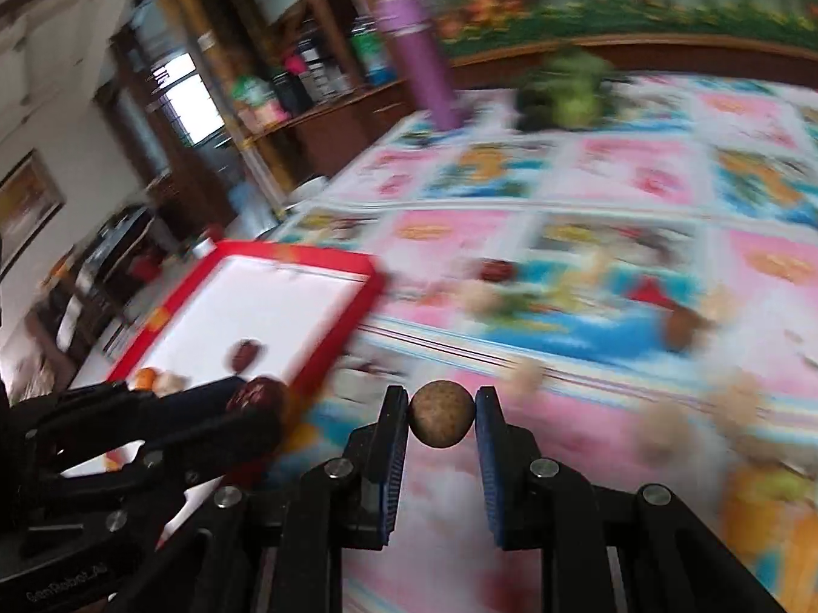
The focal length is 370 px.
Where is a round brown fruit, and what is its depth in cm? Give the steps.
Position in the image: (440, 408)
Edges: (415, 394), (466, 432)
Span in the image = √((466 − 415)² + (432 − 394)²) = 64 px
Real span ≈ 2.0 cm
Distance from the camera = focal length × real span / span in the image = 370 × 2.0 / 64 = 11.6 cm
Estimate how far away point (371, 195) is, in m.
0.429
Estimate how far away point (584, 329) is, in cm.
19.6
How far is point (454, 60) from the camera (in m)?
1.183
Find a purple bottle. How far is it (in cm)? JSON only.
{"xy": [403, 17], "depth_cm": 39.8}
